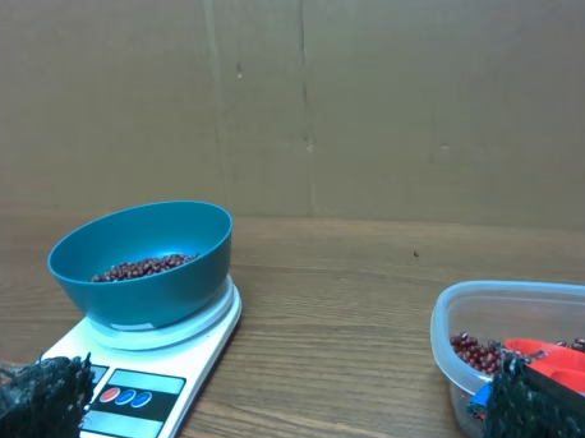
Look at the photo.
In this image, the depth of the red measuring scoop is roughly 10.5 inches.
Of the scale and the bowl at (175,227), the lower depth value goes to the scale.
The width of the bowl at (175,227) is 5.4 inches.
